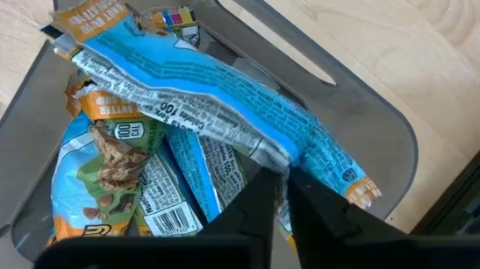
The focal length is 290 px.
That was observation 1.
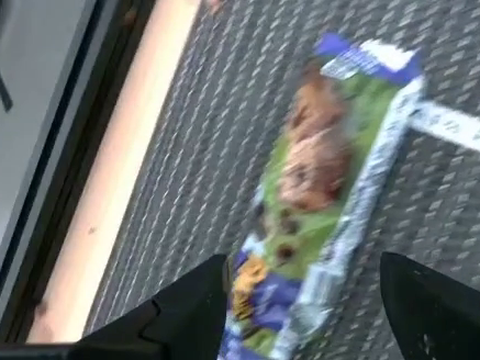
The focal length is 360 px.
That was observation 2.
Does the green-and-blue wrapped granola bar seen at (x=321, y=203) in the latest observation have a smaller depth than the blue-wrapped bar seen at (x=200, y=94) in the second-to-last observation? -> Nope
